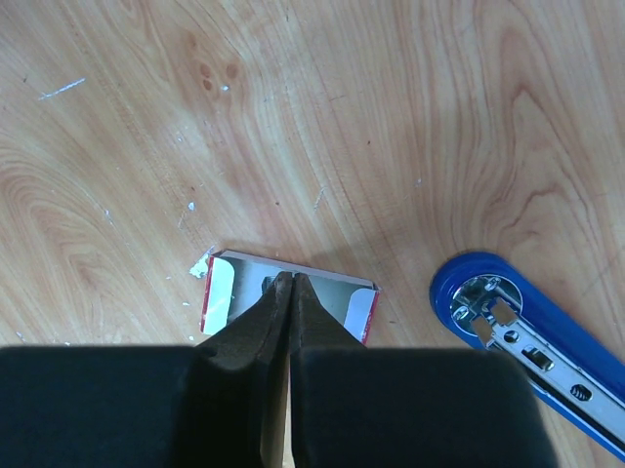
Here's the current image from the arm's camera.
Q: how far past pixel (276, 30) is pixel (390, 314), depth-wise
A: The offset in depth of pixel (390, 314) relative to pixel (276, 30) is 28 mm.
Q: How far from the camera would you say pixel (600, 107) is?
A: The camera sees pixel (600, 107) at a depth of 139 mm.
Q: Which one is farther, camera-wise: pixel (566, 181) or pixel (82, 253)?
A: Comparing pixel (82, 253) and pixel (566, 181), the more distant object is pixel (82, 253).
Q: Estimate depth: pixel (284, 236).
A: By my estimate, pixel (284, 236) is 165 mm from the camera.
